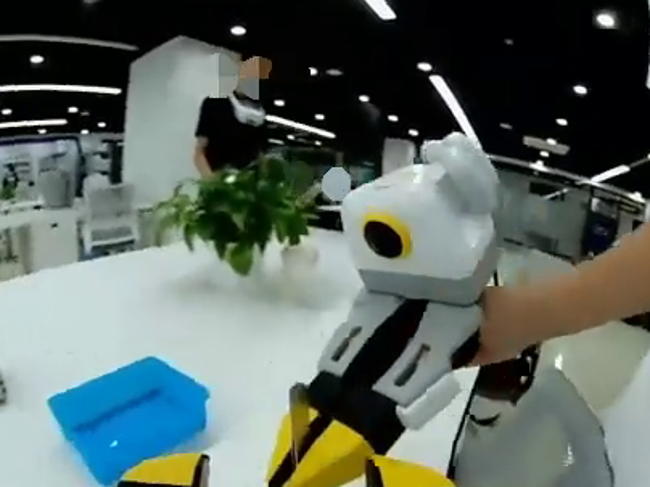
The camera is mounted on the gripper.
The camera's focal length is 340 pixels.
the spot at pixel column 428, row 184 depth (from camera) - 14.9 centimetres.
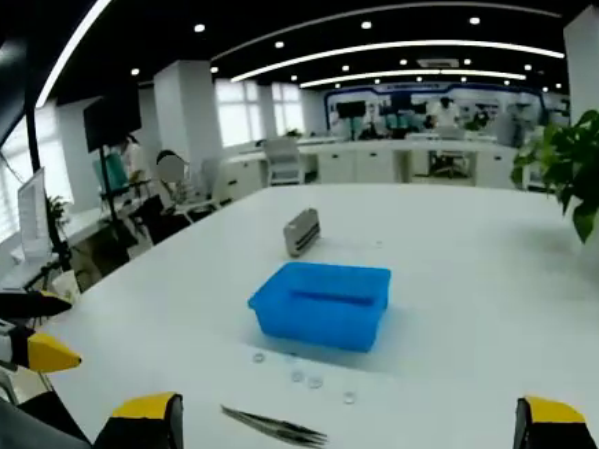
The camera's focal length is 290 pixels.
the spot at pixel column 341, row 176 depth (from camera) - 291.0 centimetres.
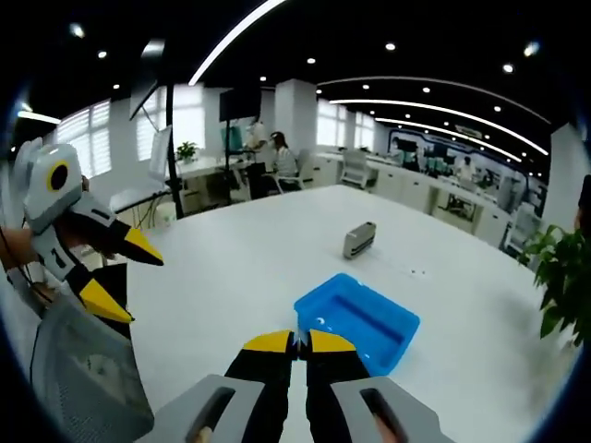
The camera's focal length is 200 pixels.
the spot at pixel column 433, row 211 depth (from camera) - 268.7 centimetres.
